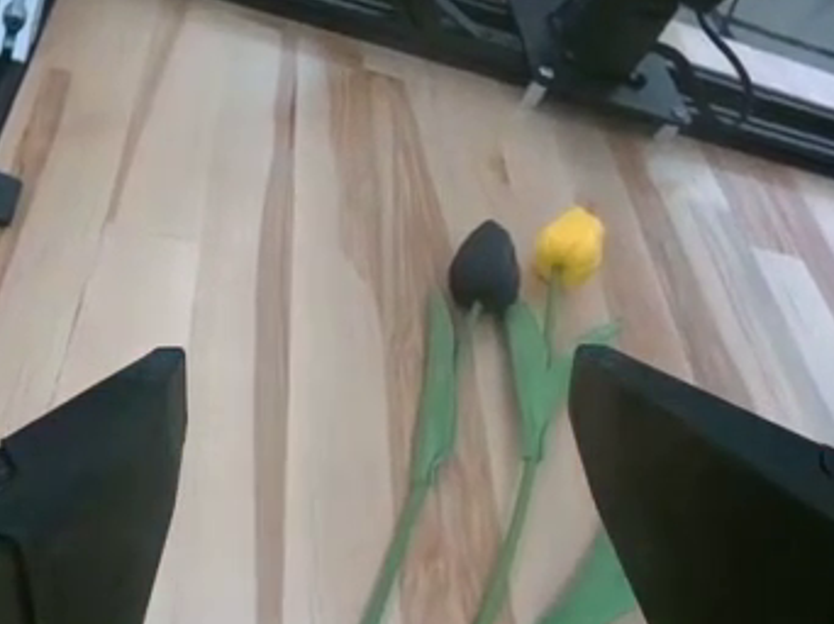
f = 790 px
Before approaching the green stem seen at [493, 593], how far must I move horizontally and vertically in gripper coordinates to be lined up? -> 2.4 in right, 6.8 in down
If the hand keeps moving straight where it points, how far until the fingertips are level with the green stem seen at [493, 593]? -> 5.3 in
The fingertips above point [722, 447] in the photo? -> Yes
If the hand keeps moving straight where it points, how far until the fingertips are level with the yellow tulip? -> 11.0 in
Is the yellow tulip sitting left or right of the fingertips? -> Right
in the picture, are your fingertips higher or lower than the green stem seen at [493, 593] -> Higher
